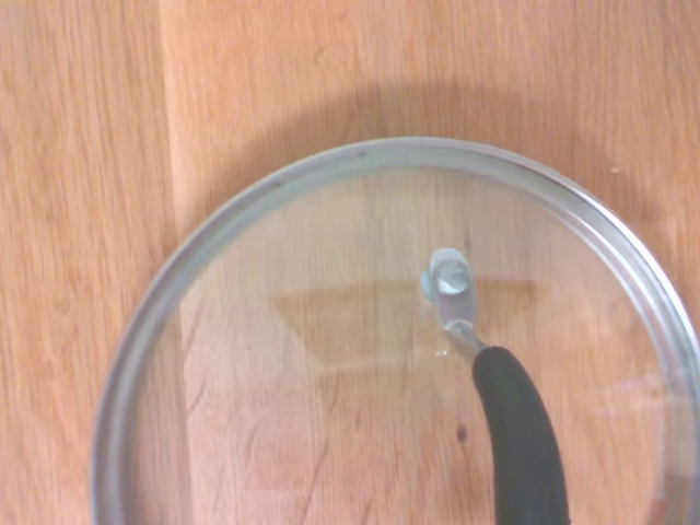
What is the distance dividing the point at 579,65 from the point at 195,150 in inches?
4.85

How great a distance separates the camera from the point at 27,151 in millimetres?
178

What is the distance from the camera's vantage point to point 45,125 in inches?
7.03

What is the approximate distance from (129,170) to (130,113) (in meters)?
0.016

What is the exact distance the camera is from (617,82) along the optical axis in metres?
0.212

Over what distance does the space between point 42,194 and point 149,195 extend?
27 mm

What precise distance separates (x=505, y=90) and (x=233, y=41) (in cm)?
8.4

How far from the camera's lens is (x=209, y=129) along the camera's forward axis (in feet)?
0.616

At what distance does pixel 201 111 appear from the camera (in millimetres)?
187

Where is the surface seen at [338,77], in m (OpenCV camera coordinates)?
(-0.006, -0.056, 0.195)

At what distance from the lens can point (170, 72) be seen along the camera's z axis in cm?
18.6

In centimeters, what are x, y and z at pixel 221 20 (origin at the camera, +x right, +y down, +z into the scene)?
(-3.9, -7.0, 18.9)

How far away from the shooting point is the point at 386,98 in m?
0.196

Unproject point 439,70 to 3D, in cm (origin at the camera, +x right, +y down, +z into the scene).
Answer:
(2.4, -6.0, 20.1)

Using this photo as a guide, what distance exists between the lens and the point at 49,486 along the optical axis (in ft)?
0.587

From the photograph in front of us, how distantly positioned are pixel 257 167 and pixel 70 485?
0.332 feet

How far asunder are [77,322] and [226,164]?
0.196ft

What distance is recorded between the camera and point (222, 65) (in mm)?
189
